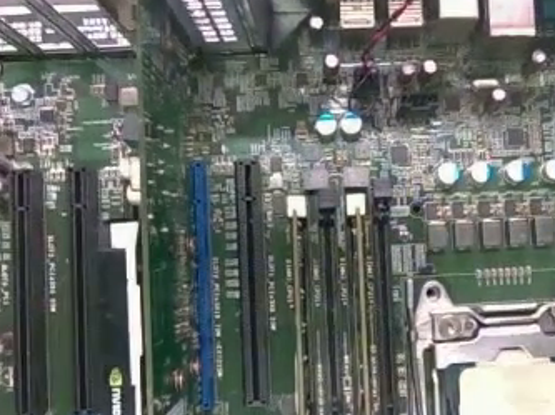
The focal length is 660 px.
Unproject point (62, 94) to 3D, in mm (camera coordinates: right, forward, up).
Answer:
(-80, 265, 43)

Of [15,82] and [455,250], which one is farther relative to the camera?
[15,82]

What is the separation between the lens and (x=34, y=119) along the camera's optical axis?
0.871ft

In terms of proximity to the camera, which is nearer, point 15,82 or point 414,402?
point 414,402

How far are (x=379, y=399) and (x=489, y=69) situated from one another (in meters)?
0.135

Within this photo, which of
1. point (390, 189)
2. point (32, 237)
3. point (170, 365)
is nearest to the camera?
point (170, 365)

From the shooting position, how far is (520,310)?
0.239 meters

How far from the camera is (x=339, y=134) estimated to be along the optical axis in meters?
0.254

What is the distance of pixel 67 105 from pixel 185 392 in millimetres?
120

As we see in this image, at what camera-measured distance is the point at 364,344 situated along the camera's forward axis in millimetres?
246

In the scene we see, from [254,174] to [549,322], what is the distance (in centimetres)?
12.5

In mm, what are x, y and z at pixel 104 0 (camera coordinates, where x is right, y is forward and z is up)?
(-51, 207, 62)

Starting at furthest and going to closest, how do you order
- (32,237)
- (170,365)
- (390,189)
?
(32,237)
(390,189)
(170,365)

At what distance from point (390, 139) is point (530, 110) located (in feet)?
0.186

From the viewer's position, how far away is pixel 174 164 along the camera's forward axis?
21.8 centimetres

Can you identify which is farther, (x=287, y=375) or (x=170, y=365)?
(x=287, y=375)

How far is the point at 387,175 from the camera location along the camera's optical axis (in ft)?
0.827

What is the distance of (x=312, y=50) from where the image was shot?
258 millimetres

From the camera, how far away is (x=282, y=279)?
0.827ft

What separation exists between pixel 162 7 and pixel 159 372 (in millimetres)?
108

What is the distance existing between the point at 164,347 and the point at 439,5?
0.479 feet

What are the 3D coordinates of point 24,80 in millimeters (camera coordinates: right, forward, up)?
(-95, 267, 48)

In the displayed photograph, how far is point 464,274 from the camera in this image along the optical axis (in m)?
0.246
